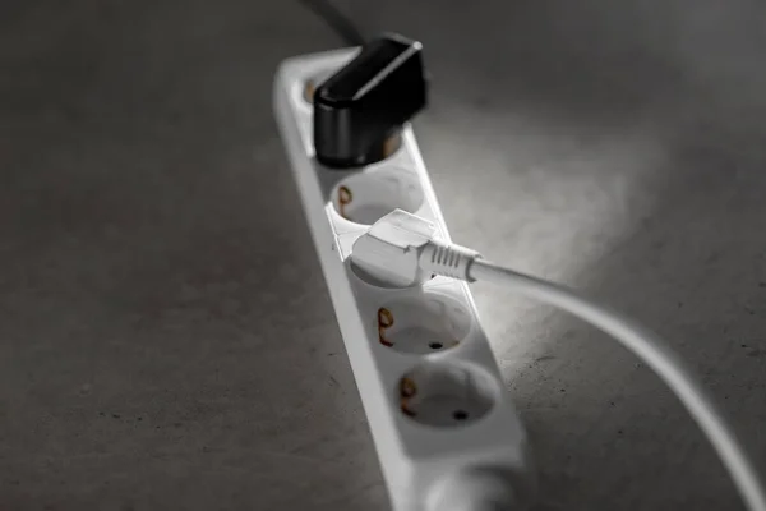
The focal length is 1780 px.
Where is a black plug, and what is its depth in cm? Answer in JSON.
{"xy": [369, 102], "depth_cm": 84.1}
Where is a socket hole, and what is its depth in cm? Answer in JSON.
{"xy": [446, 395], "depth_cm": 73.7}
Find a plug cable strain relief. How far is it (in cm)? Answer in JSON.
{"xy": [448, 259], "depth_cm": 74.4}
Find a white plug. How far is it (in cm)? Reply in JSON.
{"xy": [409, 252], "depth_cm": 75.5}
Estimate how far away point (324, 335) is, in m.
0.814
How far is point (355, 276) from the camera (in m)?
0.780
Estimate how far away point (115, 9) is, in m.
1.067
